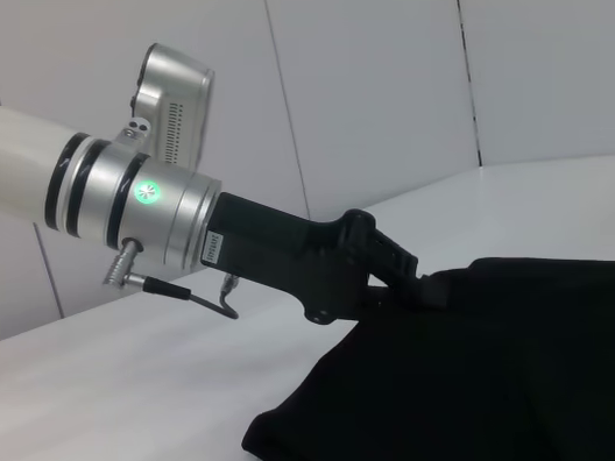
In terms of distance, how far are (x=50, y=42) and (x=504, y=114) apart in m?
0.758

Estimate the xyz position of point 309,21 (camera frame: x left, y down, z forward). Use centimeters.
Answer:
(-0.3, -31.3, 106.9)

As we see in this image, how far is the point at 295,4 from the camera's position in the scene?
3.447ft

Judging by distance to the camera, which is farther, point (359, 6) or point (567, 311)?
point (359, 6)

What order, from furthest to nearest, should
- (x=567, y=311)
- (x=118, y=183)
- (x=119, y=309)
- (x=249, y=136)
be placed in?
1. (x=249, y=136)
2. (x=119, y=309)
3. (x=567, y=311)
4. (x=118, y=183)

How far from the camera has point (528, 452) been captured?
33.0cm

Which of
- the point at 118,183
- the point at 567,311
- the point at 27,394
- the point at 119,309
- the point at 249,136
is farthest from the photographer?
the point at 249,136

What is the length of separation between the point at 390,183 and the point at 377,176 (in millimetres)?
31

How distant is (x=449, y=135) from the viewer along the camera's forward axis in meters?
1.263

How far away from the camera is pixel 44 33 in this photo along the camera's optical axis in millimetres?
843

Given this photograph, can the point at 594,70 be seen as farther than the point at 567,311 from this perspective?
Yes

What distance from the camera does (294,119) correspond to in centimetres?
106.3

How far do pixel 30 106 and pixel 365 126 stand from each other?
0.517 m

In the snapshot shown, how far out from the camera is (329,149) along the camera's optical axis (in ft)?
3.627

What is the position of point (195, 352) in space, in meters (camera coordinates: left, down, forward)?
(0.092, 0.100, 0.582)

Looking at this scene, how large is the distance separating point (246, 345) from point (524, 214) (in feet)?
1.404

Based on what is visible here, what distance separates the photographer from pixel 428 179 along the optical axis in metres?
1.240

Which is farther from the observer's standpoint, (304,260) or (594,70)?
(594,70)

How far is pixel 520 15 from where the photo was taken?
116.8cm

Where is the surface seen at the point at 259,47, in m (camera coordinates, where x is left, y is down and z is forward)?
(0.069, -0.261, 1.017)

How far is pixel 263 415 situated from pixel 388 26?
0.872 m

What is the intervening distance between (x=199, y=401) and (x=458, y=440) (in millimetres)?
192

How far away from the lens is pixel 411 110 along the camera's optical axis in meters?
1.206
